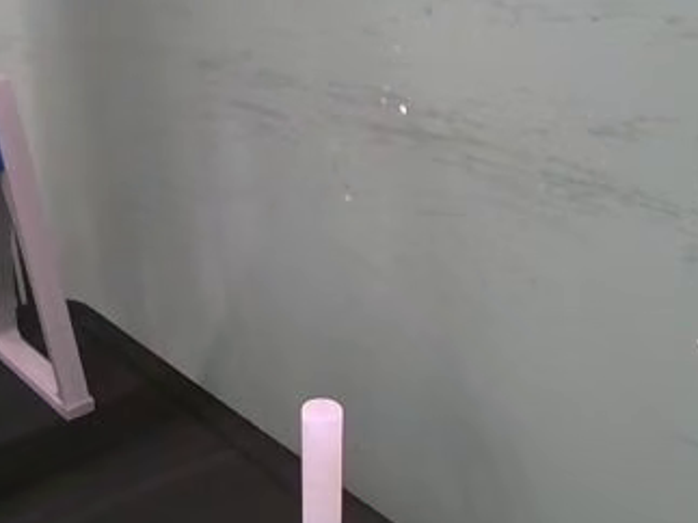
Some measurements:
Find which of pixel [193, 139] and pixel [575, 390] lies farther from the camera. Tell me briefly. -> Pixel [193, 139], I'd say.
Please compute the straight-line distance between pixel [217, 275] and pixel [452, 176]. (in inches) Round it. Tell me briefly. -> roughly 19 inches
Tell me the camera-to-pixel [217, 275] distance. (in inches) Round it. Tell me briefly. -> Somewhere near 48 inches.
